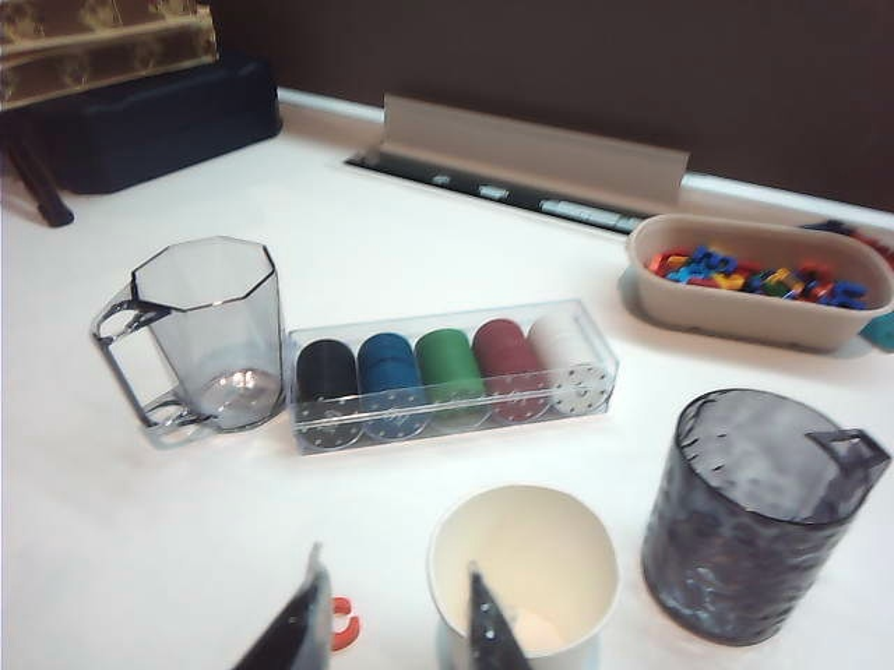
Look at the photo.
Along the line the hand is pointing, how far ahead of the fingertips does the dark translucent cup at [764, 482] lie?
Estimated 17.7 centimetres.

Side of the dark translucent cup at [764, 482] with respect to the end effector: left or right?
Easy: right.

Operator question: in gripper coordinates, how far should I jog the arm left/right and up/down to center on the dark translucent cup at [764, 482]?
Shift 16.2 centimetres right and 15.1 centimetres down.

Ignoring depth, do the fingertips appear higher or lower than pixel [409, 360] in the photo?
In the photo, the fingertips appear lower than pixel [409, 360].

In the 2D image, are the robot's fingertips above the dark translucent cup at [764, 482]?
No.

